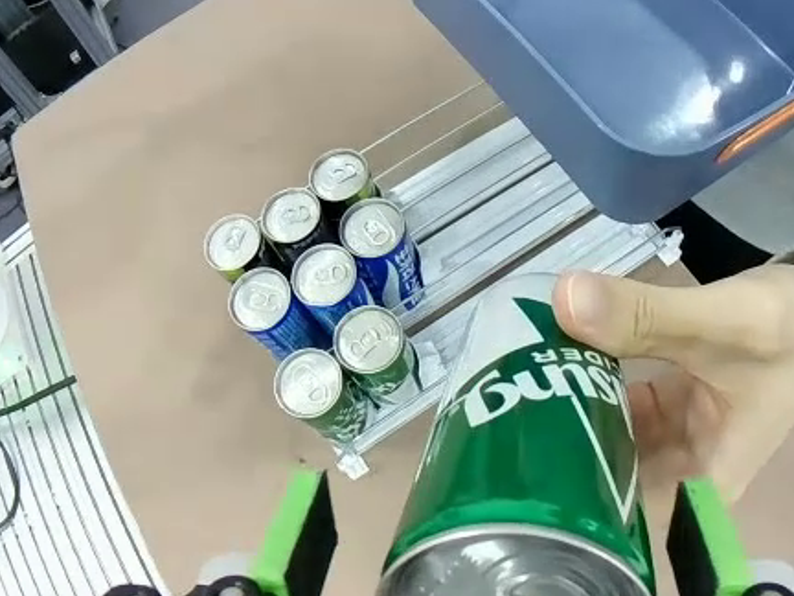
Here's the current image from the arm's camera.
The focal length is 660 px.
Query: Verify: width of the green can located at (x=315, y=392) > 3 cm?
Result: yes
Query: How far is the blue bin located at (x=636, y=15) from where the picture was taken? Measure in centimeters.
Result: 43.2
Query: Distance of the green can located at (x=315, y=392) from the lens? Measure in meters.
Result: 0.462
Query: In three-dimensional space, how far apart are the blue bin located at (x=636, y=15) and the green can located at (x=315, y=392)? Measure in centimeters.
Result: 35.4
